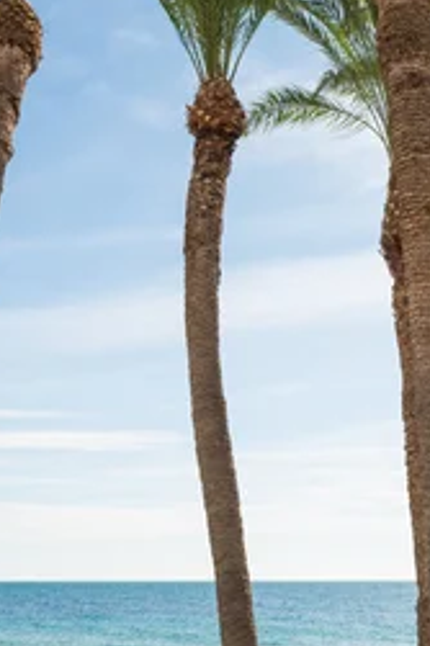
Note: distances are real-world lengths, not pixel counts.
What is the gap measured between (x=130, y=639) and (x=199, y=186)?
6345 centimetres

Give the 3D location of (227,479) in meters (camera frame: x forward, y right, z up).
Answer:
(10.58, 0.13, -1.49)

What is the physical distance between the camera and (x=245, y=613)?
408 inches

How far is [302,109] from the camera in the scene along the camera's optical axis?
15.8 m

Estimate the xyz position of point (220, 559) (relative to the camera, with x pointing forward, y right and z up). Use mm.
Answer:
(10489, 61, -2212)

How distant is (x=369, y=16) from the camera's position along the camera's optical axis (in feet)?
44.1

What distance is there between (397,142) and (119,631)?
2906 inches

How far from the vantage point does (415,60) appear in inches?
303

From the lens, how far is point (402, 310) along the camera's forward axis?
42.4ft

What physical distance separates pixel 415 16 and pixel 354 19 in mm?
5846

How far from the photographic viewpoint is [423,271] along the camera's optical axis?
729cm

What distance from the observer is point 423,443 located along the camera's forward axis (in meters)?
7.07

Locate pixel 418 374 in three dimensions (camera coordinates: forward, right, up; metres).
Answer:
(7.18, 1.37, -0.33)

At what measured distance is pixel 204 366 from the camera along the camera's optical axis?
10.9 m

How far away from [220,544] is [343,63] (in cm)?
700

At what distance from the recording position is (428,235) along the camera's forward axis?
734 cm

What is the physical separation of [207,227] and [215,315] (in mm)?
979
